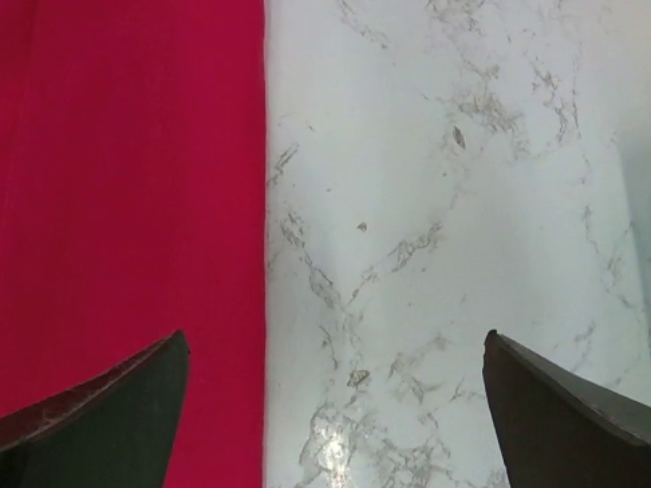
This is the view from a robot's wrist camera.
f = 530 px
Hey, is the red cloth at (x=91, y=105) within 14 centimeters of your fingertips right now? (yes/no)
no
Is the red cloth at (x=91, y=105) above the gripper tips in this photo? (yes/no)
yes
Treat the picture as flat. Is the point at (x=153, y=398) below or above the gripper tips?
below
